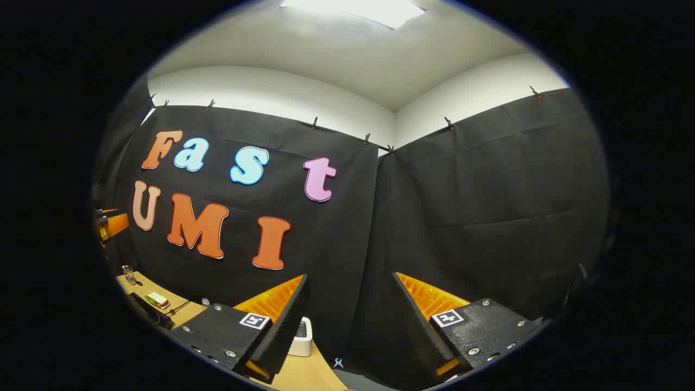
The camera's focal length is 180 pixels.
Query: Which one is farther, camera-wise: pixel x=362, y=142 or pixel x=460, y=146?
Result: Pixel x=362, y=142.
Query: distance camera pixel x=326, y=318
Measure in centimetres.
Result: 85.0 centimeters.
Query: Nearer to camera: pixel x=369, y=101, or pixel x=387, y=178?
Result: Pixel x=387, y=178.
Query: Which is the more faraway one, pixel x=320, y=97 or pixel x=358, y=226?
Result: Pixel x=320, y=97.
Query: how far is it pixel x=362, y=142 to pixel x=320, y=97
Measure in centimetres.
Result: 86.9 centimeters.
